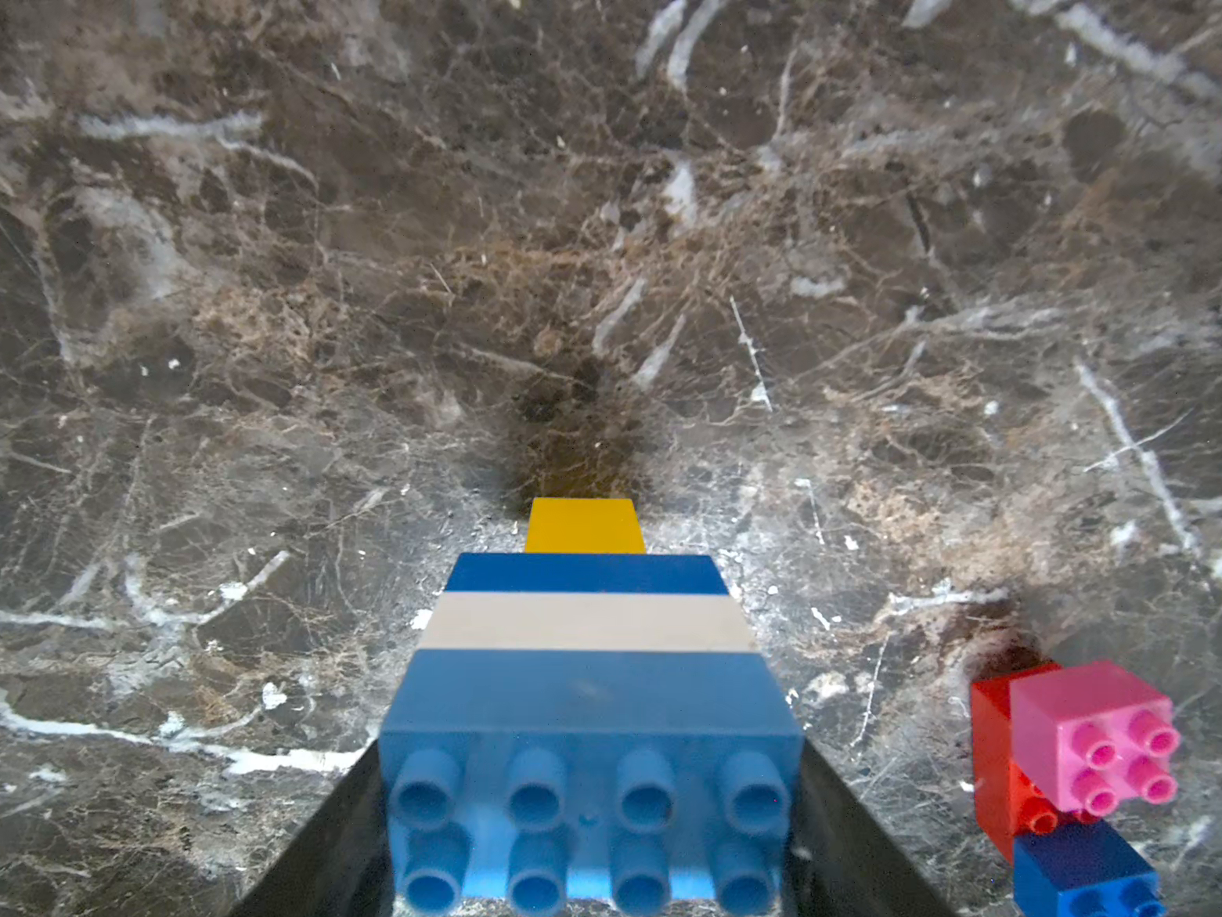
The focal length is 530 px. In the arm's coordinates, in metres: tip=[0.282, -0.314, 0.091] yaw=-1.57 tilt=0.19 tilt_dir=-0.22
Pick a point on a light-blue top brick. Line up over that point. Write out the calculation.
Light-blue top brick: at (588, 733)
Spot straight below the gripper: (584, 768)
Offset right in the image ≈ 0.000 m
Offset up in the image ≈ 0.019 m
Image right, in the arm's axes = (cos(yaw), sin(yaw)) = (cos(-1.57), sin(-1.57)) = (0.001, -1.000)
Image up, in the arm's axes = (-sin(yaw), cos(yaw)) = (1.000, 0.001)
Move = offset right * image right + offset up * image up = 0.000 * (0.001, -1.000) + 0.019 * (1.000, 0.001) = (0.019, 0.000) m
New position = tip + move = (0.282, -0.314) + (0.019, 0.000) = (0.301, -0.314) m
Length of the move = sqrt(0.019^2 + 0.000^2) = 0.019 m
Lined up already (within 0.02 m)? 0.019 < 0.02, so yes
